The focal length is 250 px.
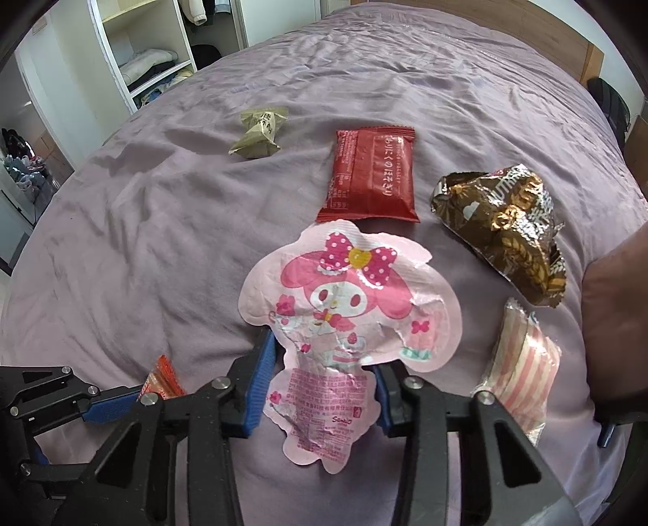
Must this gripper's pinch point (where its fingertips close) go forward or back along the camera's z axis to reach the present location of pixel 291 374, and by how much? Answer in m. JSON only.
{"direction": "back", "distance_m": 0.028}

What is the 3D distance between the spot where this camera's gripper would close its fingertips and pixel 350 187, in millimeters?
85

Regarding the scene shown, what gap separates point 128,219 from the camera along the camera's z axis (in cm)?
15.5

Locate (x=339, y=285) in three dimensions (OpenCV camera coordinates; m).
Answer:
(0.011, 0.006, 0.111)

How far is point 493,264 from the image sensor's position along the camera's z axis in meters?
0.105

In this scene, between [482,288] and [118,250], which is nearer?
[482,288]

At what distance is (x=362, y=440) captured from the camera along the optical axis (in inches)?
3.35

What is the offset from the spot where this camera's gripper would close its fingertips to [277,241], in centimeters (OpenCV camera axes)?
(-2.2, -5.2, 0.0)

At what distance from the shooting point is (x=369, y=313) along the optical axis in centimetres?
10.4

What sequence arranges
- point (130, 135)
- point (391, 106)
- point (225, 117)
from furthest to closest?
point (130, 135)
point (225, 117)
point (391, 106)

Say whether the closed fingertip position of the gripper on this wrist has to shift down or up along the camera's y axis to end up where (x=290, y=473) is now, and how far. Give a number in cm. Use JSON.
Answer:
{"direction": "down", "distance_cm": 5.1}

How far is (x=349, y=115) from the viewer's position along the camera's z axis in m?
0.170

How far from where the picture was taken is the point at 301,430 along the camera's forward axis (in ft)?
0.292

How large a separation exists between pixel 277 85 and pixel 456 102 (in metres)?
0.216

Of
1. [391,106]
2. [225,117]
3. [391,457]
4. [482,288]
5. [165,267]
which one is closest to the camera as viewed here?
[391,457]

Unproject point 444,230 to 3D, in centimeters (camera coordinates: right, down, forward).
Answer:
(7.0, -2.2, 12.2)

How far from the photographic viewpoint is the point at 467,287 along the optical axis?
0.109m

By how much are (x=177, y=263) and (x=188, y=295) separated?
2.3 centimetres

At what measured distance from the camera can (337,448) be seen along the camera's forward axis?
3.27 inches

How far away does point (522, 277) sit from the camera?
0.298ft

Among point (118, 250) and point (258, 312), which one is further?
point (118, 250)

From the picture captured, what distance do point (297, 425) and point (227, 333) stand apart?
5.4 centimetres

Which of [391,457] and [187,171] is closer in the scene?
[391,457]

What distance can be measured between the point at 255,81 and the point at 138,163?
19.4cm

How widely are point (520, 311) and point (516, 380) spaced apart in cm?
3.8

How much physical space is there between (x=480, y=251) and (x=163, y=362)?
17.7 cm

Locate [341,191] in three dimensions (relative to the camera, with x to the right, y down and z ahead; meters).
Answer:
(0.014, -0.044, 0.133)
